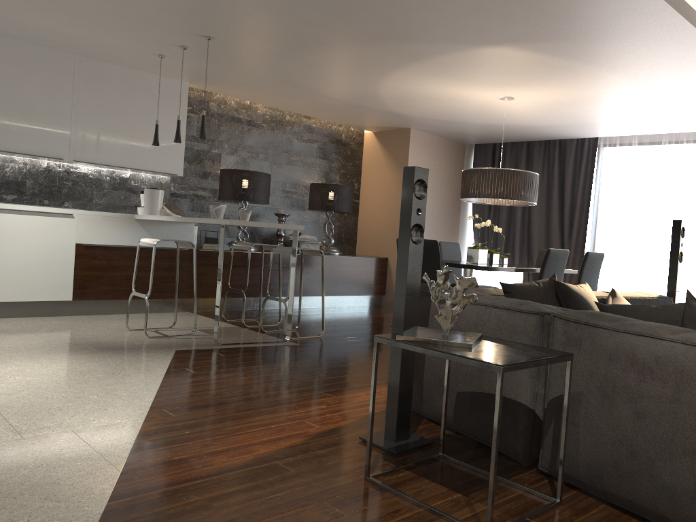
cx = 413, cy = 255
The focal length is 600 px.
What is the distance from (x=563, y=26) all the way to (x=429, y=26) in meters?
0.95

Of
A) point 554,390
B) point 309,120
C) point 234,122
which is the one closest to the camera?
point 554,390

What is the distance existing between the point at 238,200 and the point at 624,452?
6251mm

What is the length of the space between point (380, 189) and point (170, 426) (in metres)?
6.15

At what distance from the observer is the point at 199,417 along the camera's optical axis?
291 cm

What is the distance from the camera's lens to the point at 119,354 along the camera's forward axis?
4.15m

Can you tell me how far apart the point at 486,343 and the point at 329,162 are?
658 cm

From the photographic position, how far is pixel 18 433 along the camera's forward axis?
99.5 inches

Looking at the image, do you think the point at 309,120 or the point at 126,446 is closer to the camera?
the point at 126,446

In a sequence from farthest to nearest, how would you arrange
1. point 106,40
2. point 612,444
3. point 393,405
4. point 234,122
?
point 234,122
point 106,40
point 393,405
point 612,444

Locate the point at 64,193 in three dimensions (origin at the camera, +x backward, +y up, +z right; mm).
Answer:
(-6076, 627, -3552)

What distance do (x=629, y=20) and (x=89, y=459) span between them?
3.92 meters

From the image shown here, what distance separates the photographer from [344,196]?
7932 mm

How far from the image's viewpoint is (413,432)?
2.92 metres

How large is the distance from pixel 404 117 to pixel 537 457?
18.7ft

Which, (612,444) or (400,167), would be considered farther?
(400,167)

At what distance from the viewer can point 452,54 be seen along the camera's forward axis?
4930mm

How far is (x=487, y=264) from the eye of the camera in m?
5.97

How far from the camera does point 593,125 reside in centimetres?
723

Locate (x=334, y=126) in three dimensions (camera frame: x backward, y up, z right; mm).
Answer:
(-8507, 1825, -1122)

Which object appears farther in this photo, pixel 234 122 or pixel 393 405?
pixel 234 122

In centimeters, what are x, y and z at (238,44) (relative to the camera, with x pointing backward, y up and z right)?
(-510, 179, -149)

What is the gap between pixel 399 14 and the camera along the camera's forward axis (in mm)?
4155
